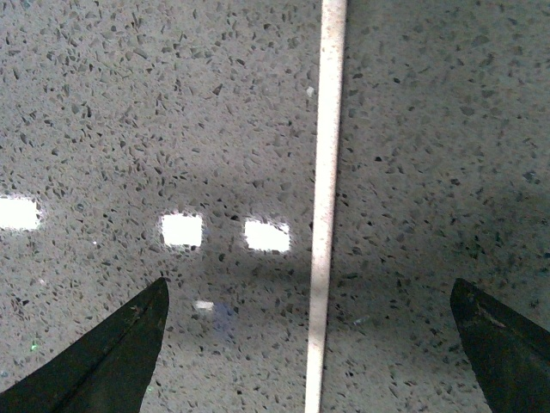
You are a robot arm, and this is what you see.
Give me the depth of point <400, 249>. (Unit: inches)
It's about 4.3in away.
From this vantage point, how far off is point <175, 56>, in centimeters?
Point <175, 56> sits about 10.8cm away.
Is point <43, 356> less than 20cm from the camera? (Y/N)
Y
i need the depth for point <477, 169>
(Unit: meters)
The camera is 0.103m from point <477, 169>.
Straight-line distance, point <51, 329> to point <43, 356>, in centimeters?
My estimate is 1.3cm.
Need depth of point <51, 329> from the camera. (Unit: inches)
Roughly 5.2in.
